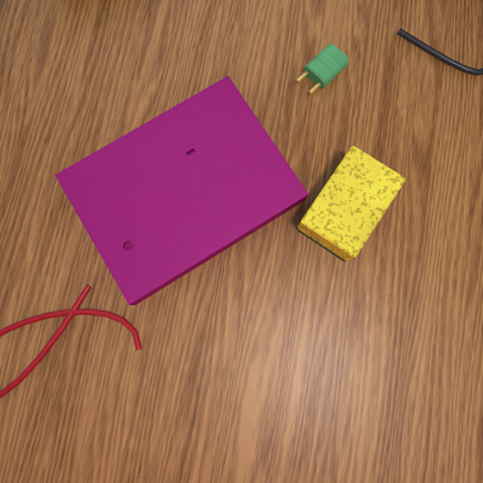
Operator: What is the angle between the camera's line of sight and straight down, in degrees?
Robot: roughly 10°
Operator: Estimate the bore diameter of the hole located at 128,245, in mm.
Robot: roughly 10 millimetres
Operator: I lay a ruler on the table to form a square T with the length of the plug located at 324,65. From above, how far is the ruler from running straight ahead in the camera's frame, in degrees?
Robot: roughly 45°
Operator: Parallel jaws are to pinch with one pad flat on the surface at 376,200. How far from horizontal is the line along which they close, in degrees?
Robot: roughly 90°
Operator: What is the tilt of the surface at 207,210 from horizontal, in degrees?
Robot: roughly 0°
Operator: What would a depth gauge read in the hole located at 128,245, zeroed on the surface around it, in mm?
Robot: roughly 4 millimetres
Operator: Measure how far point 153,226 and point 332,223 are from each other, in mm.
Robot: roughly 176 millimetres
